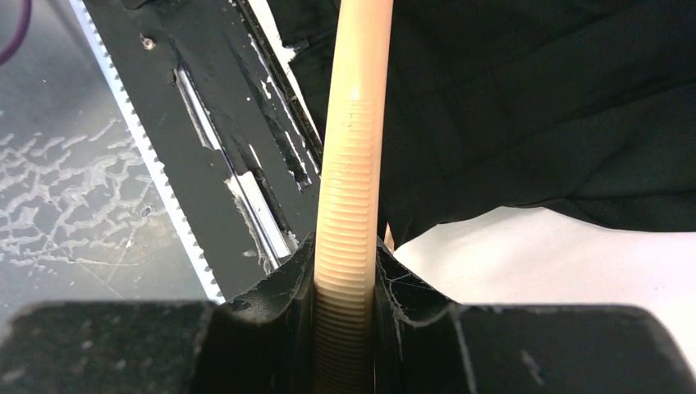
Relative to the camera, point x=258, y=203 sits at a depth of 267 millimetres.
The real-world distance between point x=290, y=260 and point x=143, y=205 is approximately 234 millimetres.
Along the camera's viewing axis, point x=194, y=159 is 276 millimetres out.
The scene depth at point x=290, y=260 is 108 millimetres.
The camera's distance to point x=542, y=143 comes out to 203 millimetres.
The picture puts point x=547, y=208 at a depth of 225 millimetres.
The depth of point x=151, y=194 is 285 millimetres.
